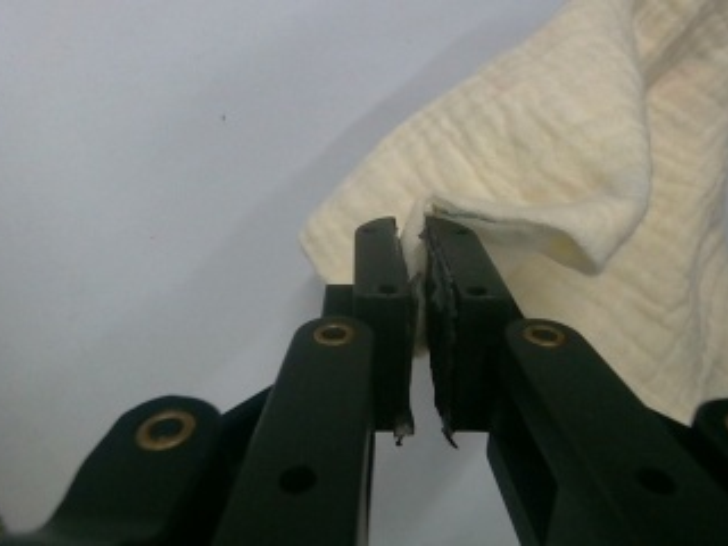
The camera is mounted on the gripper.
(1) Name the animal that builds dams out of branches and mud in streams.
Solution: The beaver
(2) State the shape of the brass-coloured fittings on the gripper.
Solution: Round, like rings
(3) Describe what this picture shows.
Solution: A black robotic gripper is pinching part of a crinkled cream fabric that lies on a plain, pale surface.
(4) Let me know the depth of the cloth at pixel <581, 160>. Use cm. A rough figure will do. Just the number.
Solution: 15
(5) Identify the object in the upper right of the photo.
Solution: It is a cream-coloured cloth with a crinkled texture.
